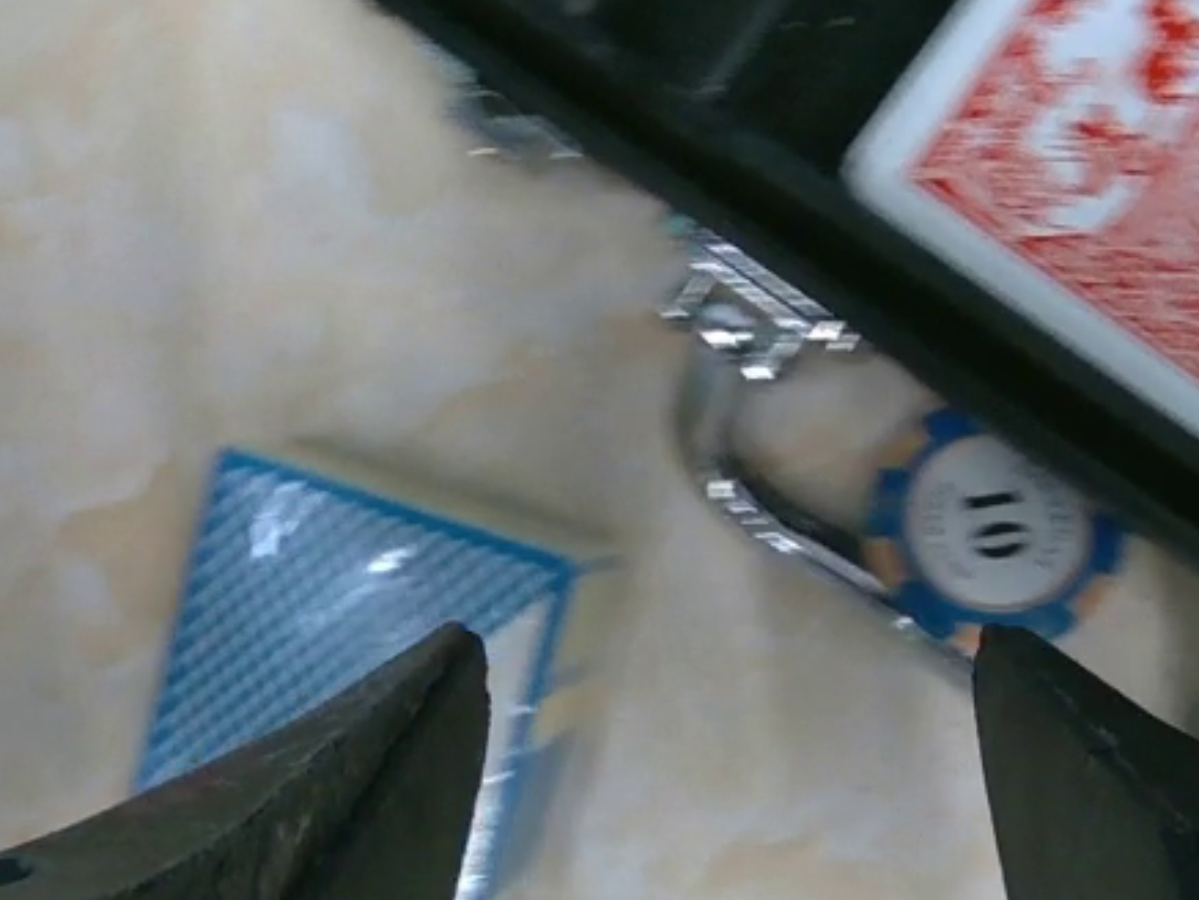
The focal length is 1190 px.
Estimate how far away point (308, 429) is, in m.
0.21
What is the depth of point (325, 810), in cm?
9.2
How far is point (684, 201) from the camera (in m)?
0.16
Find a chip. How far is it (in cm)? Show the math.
Location: (989, 547)
Edge pixels: (879, 476), (1080, 619)
Apparent size = √((1080 − 879)² + (619 − 476)²) = 247 px
Real size ≈ 3.7 cm
Depth = focal length × real size / apparent size = 1190 × 3.7 / 247 = 17.8 cm
